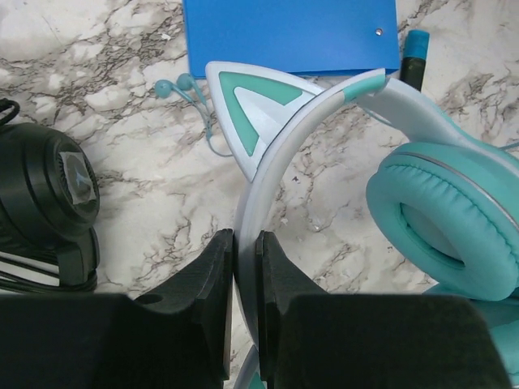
> If I tell someone to run a cable straight from the camera to one object, which needs less cable, the cat ear or the black headphones at (49, 190)?
the cat ear
> To move the teal headphones at (442, 194) closer to the middle of the picture, which way would it have to go, right or left?
left
> If pixel size alone were used to judge real size, would that method underestimate or overestimate the black headphones at (49, 190) relative to the cat ear?
underestimate
> Approaching the black headphones at (49, 190) to sweep it apart from the cat ear: come at it from the left or right, in camera terms?
right
> If the robot exchanged the positions of the cat ear and the teal headphones at (442, 194), would the cat ear appear on the right or left of the teal headphones at (442, 194)?
right
